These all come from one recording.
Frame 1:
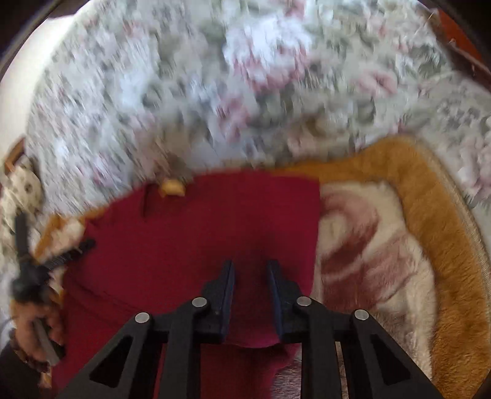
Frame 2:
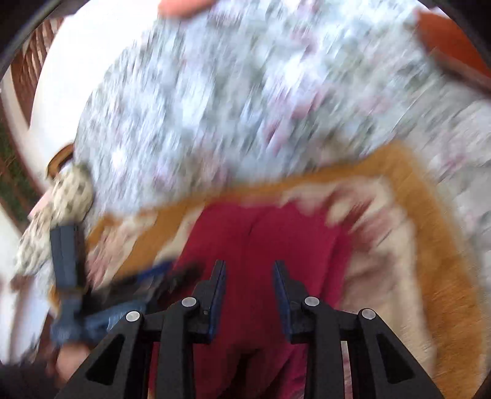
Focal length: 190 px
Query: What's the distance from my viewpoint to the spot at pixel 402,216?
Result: about 0.156 m
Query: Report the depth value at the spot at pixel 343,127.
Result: about 0.260 m
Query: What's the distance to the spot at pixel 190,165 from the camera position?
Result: about 0.412 m
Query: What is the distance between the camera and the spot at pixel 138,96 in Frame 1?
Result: about 0.228 m
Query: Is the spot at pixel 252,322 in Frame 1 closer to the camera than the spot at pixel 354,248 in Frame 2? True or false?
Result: true
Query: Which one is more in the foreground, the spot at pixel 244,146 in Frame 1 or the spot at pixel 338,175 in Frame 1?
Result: the spot at pixel 338,175 in Frame 1
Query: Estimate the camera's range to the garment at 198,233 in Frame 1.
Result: about 0.175 m
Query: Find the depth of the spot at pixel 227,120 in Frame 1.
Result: about 0.220 m
